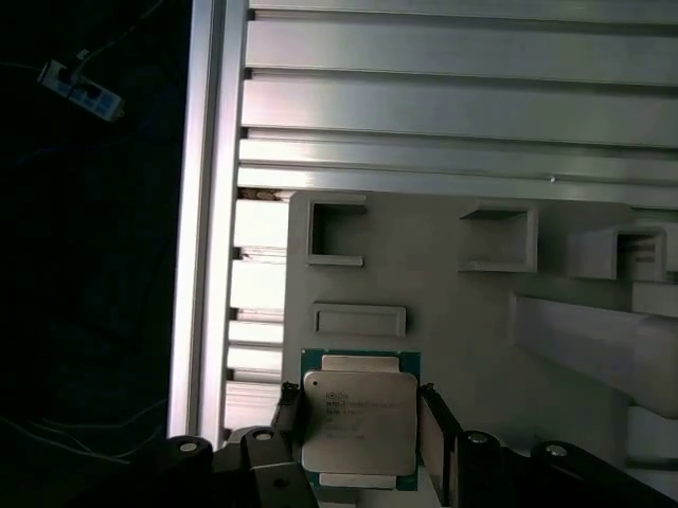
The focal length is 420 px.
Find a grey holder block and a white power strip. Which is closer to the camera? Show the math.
Grey holder block: at (627, 251), depth ≈ 24.1 cm
White power strip: at (90, 95), depth ≈ 112.5 cm
Comparison: 24.1 < 112.5
Closer to the camera: grey holder block
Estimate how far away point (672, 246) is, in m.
0.266
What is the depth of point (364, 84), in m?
0.274
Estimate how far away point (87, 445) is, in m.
1.141
